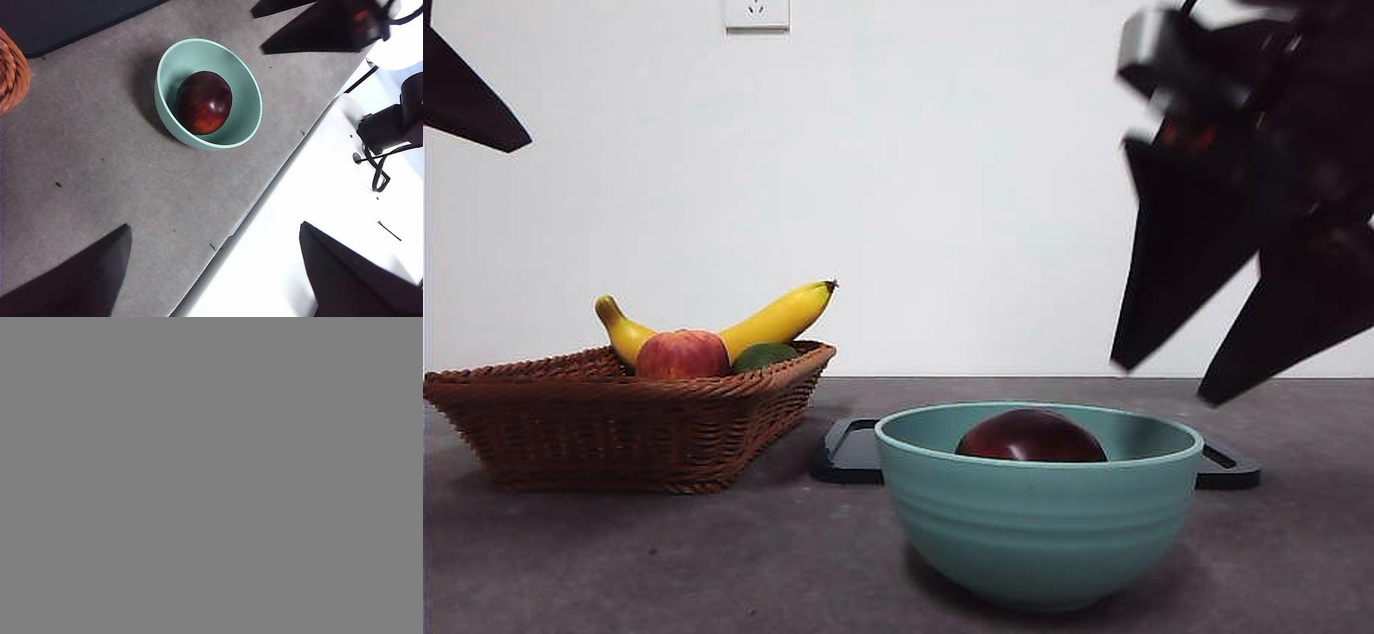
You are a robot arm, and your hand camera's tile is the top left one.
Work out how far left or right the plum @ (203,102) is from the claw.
About 1.3 cm left.
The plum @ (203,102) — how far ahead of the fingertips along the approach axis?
About 19.1 cm along the axis.
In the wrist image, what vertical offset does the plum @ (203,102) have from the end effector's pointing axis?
About 2.0 cm up.
